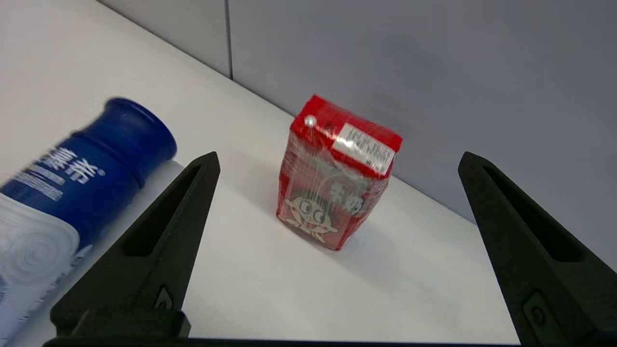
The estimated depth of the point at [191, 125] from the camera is 243 millimetres.
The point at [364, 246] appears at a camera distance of 211 millimetres.
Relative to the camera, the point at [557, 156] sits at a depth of 164 millimetres.
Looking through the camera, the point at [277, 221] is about 210 millimetres away.
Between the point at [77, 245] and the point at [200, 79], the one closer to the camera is the point at [77, 245].
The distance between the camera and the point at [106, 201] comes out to 159 millimetres.
